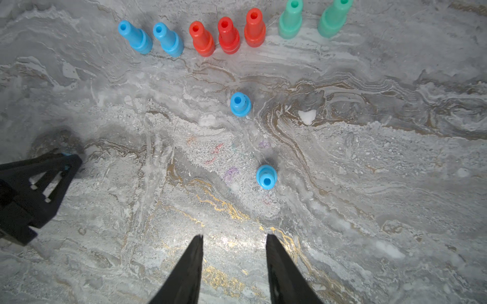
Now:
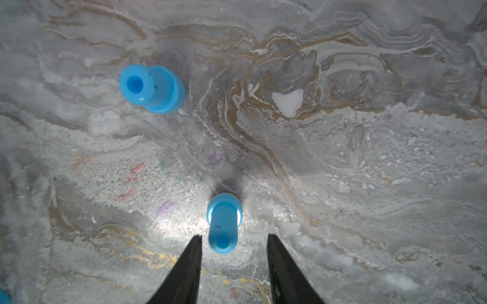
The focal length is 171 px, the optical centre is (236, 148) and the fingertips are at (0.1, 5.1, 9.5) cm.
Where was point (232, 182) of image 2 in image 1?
[271, 160]
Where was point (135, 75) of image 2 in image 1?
[237, 96]
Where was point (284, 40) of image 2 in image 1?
[306, 84]
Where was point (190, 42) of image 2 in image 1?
[256, 83]
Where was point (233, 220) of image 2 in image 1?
[270, 183]
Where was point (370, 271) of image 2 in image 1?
[364, 236]
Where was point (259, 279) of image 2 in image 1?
[283, 229]
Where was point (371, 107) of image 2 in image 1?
[358, 122]
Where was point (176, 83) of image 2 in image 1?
[249, 102]
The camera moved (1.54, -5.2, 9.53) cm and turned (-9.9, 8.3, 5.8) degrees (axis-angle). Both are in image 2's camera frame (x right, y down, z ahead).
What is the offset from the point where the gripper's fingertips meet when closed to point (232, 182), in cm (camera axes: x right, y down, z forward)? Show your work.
Same point in image 1: (271, 160)
Lens distortion: small
Corrected for the turn = (271, 160) rotated by (9.9, -8.3, -5.8) degrees = (245, 128)
Parallax in y = 128 − 182 = -54 px
Pixels from centre = 128 − 148 = -20 px
Depth = (focal length × move down − pixels from centre × move ahead) / parallax = (171 × (-5.2) − (-20) × 9.53) / (-54) = (-889.2 − (-190.6)) / (-54) = -698.6 / (-54) = 12.9 cm
Right of the camera ≈ -0.3 cm
Down from the camera ≈ 2.4 cm
From the fingertips = (right, down, depth) − fingertips = (-0.3, 2.4, 12.9) − (0.1, 5.1, 9.5) = (-0.4, -2.7, 3.4) cm
Is that point where the fingertips would close? no
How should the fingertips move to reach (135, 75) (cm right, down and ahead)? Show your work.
Same point in image 1: (237, 96)
Lens distortion: small
Corrected for the turn = (237, 96) rotated by (9.9, -8.3, -5.8) degrees = (204, 62)
Parallax in x = 204 − 135 = 69 px
Pixels from centre = 204 − 236 = -32 px
Depth = (focal length × move right − pixels from centre × move ahead) / parallax = (171 × 1.54 − (-32) × 9.53) / 69 = (263.34 − (-304.96)) / 69 = 568.3 / 69 = 8.2 cm
Right of the camera ≈ -4.8 cm
Down from the camera ≈ -3.3 cm
From the fingertips = (right, down, depth) − fingertips = (-4.8, -3.3, 8.2) − (0.1, 5.1, 9.5) = (-4.9, -8.4, -1.3) cm
Is that point where the fingertips would close? no
